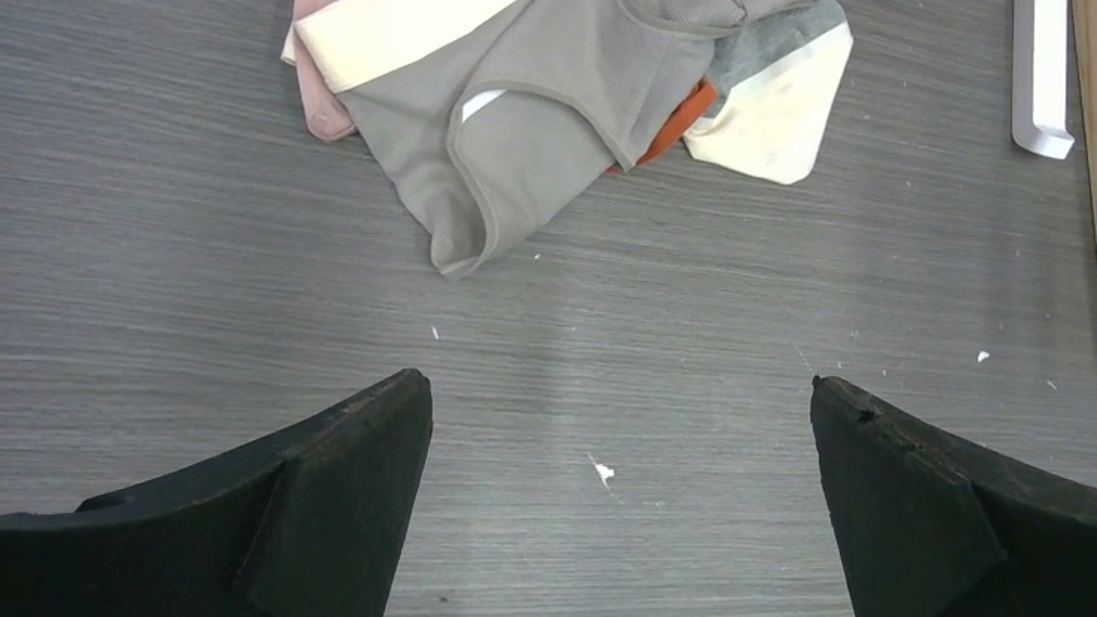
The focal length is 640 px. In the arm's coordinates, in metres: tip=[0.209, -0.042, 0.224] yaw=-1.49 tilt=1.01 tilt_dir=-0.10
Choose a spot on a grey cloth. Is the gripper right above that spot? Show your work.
Grey cloth: at (596, 49)
Going straight down, the gripper lands at: (514, 382)
Error right in the picture ≈ 0.034 m
Error up in the picture ≈ 0.175 m
Picture right, in the arm's axes = (cos(yaw), sin(yaw)) = (cos(-1.49), sin(-1.49)) = (0.081, -0.997)
Picture up, in the arm's axes = (-sin(yaw), cos(yaw)) = (0.997, 0.081)
Move = error right · picture right + error up · picture up = 0.034 · (0.081, -0.997) + 0.175 · (0.997, 0.081) = (0.177, -0.020) m
Goal = tip + move = (0.209, -0.042) + (0.177, -0.020) = (0.386, -0.062) m
Distance to move = √(0.177² + (-0.020)²) = 0.178 m
Lined up (within 0.02 m)? 0.178 ≥ 0.02, so no
